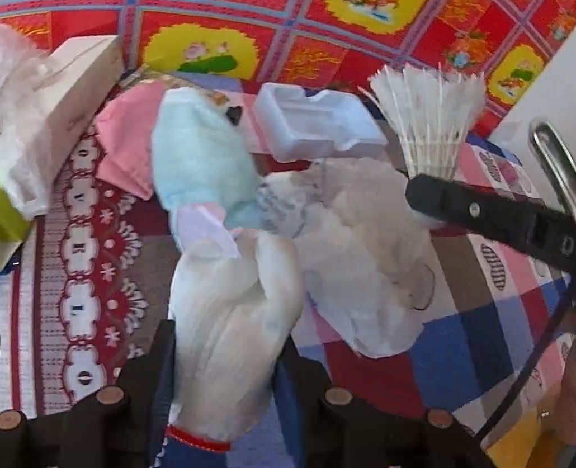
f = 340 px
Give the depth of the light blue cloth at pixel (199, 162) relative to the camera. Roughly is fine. 20 cm from the camera.
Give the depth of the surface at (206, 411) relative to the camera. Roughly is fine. 9 cm from the camera.
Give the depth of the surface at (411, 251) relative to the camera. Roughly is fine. 24 cm from the camera.
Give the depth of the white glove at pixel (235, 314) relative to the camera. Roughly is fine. 10 cm from the camera.
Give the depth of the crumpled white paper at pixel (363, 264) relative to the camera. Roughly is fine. 17 cm from the camera.
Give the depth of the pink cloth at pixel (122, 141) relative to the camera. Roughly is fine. 19 cm from the camera.
